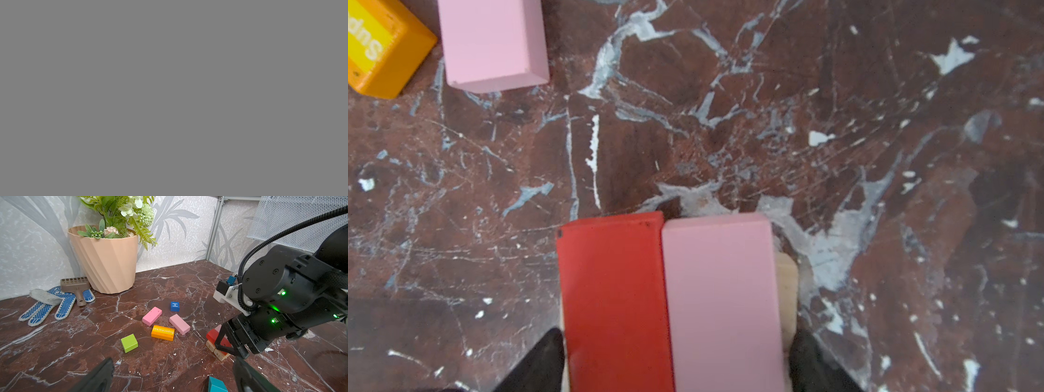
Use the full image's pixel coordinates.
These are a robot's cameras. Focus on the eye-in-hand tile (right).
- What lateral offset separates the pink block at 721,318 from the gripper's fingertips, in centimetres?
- right by 1.4 cm
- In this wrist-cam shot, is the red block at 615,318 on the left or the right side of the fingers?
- left
